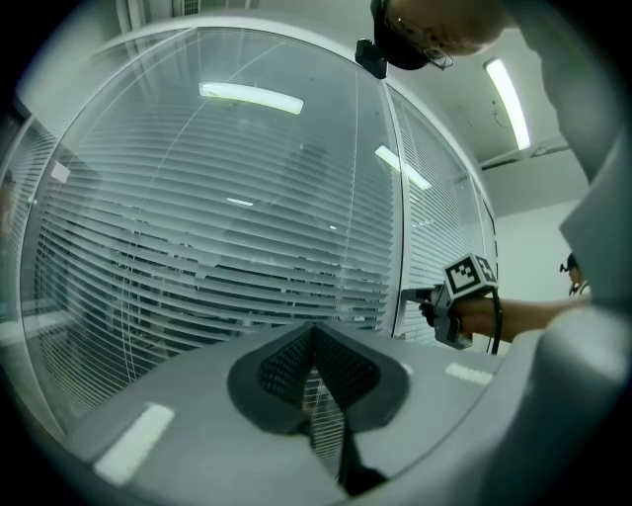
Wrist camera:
(1) What is the true 3D distance from pixel [273, 286] to pixel [208, 219]? Measure in inches.
Solution: approximately 6.4 inches
(2) Under 4.4 inches from the camera, pixel [273, 286]? Return a boolean.
Solution: false
(3) Estimate the distance from the camera to pixel [388, 153]. Measure in inches.
Solution: approximately 16.6 inches
(4) Pixel [357, 214] farther than pixel [236, 308] by? Measure in inches.
Solution: approximately 4.5 inches
